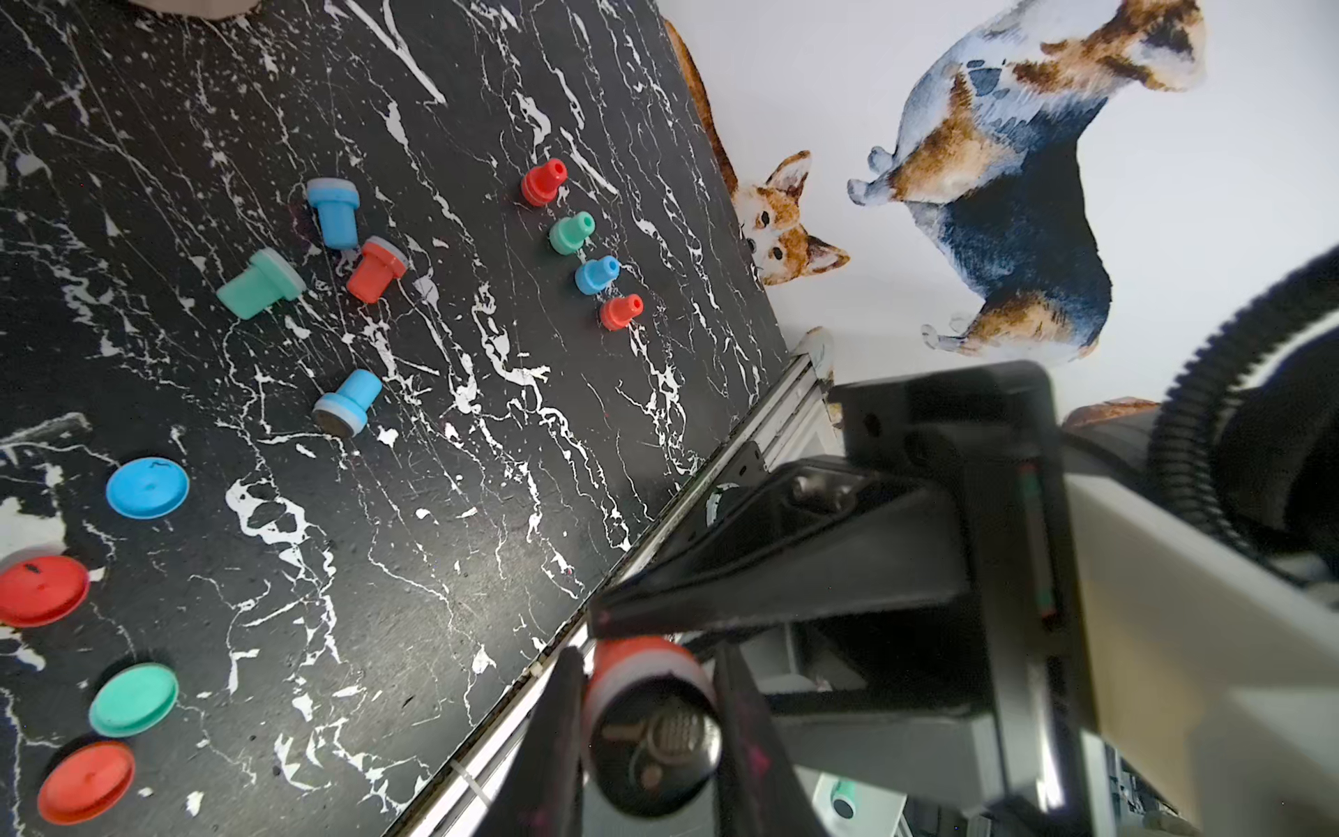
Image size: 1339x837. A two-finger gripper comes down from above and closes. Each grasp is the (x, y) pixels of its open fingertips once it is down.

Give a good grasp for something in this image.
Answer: [[207, 229], [316, 343]]

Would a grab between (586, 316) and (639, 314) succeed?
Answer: Yes

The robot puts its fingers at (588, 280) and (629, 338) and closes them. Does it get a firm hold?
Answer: No

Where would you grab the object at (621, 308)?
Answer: [[608, 340], [620, 292]]

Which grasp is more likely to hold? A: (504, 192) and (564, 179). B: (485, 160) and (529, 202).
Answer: A

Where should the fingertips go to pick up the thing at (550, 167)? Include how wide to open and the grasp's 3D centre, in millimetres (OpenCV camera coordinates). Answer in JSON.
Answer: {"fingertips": [[526, 162], [548, 215]], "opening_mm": 42, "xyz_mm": [-98, -172, 390]}

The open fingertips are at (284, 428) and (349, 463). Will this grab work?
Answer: No

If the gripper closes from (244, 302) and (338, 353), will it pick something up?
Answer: No

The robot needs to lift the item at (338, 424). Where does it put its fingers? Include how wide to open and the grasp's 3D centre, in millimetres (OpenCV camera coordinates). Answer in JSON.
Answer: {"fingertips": [[301, 382], [383, 421]], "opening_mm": 46, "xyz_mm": [-184, -3, 278]}

